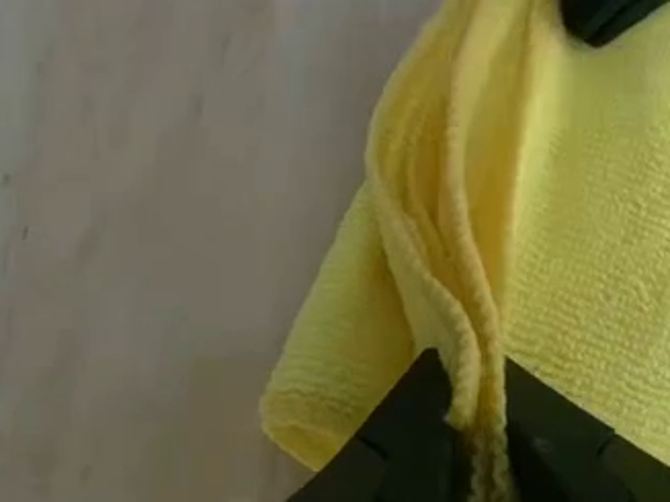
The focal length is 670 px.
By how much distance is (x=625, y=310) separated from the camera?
0.113 metres

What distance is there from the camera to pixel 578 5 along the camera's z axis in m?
0.128

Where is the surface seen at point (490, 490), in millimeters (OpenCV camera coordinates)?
(20, 31, 83)

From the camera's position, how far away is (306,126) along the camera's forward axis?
148mm

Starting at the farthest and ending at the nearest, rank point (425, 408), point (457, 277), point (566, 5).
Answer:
point (566, 5) > point (457, 277) > point (425, 408)

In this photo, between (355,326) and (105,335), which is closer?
(355,326)

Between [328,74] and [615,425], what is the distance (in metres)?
0.095

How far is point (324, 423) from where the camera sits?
106mm

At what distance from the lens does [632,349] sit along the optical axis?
4.39 inches

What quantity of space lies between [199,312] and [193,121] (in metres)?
0.040

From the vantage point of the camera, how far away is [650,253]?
4.55 inches

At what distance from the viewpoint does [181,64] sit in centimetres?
14.7

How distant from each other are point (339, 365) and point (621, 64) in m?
0.083

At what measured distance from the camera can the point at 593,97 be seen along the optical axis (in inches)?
4.98

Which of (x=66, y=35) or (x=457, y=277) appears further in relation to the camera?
(x=66, y=35)

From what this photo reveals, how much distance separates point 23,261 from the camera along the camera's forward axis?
0.135m

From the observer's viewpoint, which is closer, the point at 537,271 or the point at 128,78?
the point at 537,271

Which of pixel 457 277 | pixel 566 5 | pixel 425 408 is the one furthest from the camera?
pixel 566 5

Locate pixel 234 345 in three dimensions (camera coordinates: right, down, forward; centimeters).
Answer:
(-2.0, 1.9, 13.7)

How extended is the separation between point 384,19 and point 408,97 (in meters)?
0.042

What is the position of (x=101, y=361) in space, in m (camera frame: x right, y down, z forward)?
(-0.044, 0.021, 0.133)

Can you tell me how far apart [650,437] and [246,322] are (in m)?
0.079

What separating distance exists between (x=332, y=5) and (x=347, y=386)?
91mm
